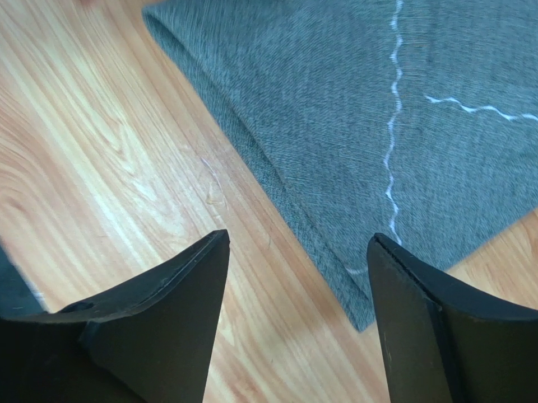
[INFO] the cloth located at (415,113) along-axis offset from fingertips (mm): 107
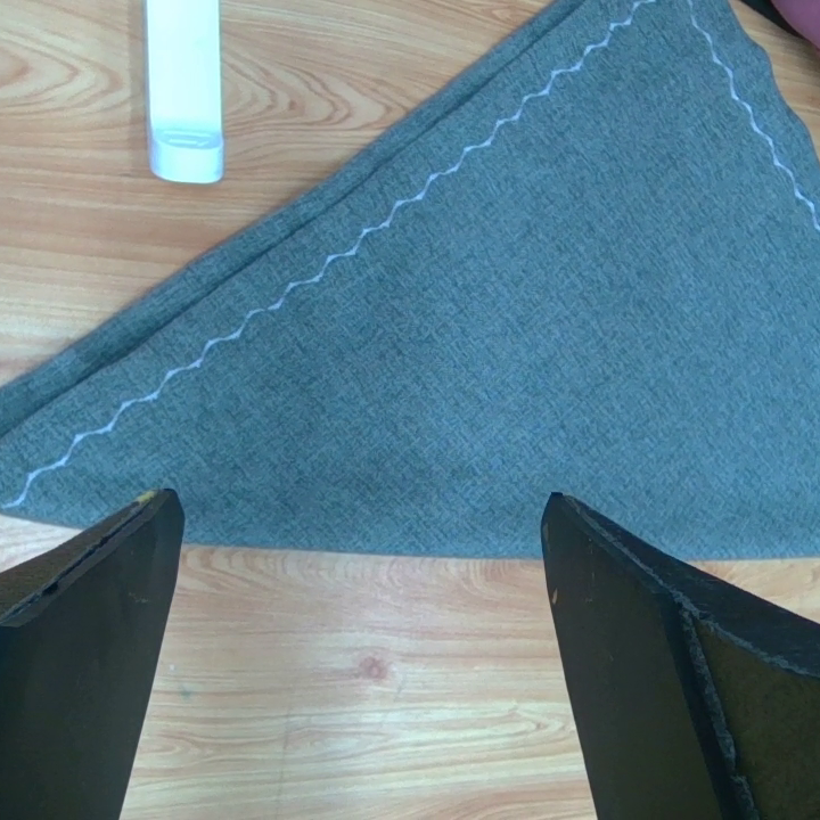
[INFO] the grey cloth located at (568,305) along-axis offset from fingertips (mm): 209
